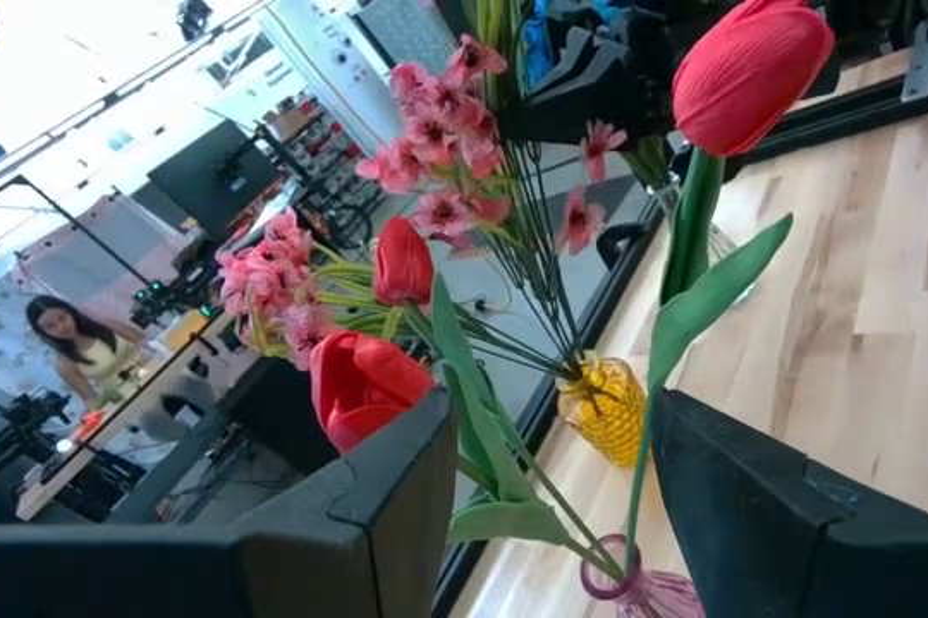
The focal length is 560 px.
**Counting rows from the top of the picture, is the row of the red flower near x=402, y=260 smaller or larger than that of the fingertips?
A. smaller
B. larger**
A

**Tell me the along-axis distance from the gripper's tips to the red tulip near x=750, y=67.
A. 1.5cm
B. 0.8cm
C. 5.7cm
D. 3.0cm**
C

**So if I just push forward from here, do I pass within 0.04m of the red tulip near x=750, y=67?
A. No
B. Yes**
A

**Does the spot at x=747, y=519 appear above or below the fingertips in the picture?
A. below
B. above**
A

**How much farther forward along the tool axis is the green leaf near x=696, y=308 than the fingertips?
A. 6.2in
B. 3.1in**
B

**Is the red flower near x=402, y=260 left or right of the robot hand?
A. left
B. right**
A

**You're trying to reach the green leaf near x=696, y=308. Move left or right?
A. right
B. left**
A

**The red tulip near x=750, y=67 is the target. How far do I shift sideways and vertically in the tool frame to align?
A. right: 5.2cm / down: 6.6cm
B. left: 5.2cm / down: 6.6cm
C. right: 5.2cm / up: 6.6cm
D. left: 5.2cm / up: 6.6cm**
C

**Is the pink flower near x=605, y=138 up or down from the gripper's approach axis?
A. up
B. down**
A

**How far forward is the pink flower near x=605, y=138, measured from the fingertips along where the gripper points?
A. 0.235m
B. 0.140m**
A

